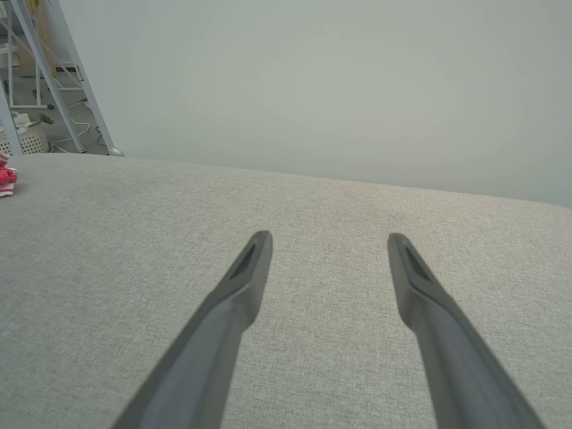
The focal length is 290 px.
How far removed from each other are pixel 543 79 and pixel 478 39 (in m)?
0.134

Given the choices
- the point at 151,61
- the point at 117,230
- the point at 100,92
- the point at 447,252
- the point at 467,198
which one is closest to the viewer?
the point at 447,252

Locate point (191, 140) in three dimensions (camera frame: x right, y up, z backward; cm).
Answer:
(-23.5, 18.5, -75.9)

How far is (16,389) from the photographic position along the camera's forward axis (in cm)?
22.2

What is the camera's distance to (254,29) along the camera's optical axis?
0.555m

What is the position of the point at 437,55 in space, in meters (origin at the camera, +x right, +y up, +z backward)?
(0.262, 0.278, -0.475)

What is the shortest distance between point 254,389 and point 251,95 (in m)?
0.572

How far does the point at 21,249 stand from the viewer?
0.336m

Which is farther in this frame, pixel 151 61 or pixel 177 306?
pixel 151 61

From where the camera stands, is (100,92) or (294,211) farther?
(100,92)

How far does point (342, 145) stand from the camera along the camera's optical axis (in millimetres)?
633

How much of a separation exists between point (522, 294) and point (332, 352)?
0.199m

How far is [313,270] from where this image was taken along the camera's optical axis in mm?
292

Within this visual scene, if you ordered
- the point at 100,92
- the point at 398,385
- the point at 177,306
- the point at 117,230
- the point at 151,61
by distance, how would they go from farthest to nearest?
the point at 100,92 → the point at 151,61 → the point at 117,230 → the point at 177,306 → the point at 398,385

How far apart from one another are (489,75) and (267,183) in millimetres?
429

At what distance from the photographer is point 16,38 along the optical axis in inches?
78.47

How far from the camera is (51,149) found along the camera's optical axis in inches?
59.32

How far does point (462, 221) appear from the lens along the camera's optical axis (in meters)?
0.356

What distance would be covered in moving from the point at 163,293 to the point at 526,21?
0.630 metres

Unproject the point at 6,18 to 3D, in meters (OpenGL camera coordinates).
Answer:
(-1.869, 1.308, -2.011)

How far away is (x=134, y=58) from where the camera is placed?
2.212 ft

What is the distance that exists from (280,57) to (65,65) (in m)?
2.904

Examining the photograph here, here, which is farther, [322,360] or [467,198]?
[467,198]
